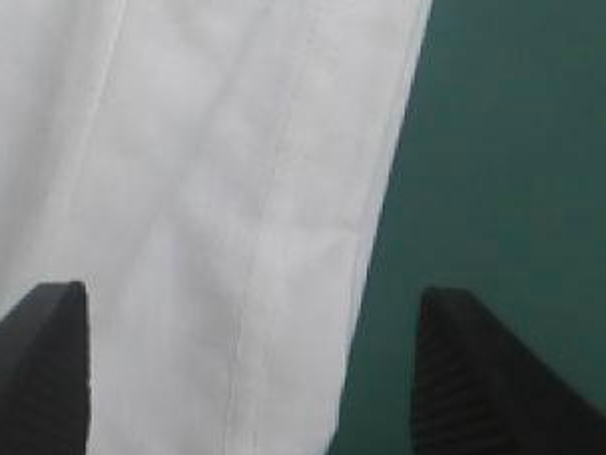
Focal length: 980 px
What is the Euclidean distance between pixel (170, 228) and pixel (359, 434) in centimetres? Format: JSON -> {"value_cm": 6.2}
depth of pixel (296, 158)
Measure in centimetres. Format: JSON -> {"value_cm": 21.1}
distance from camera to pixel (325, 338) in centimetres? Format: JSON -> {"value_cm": 21.9}
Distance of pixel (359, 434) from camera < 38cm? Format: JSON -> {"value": true}
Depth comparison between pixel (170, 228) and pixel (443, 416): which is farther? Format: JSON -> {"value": "pixel (170, 228)"}
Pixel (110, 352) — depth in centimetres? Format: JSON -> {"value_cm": 21.4}
